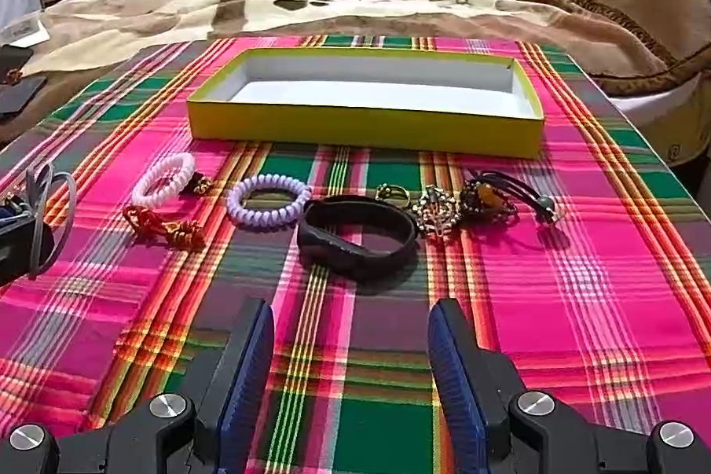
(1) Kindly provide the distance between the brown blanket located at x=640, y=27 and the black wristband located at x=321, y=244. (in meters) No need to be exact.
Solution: 0.92 m
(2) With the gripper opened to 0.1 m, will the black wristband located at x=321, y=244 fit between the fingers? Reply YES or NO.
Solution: YES
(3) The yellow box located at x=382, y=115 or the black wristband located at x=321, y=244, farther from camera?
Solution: the yellow box
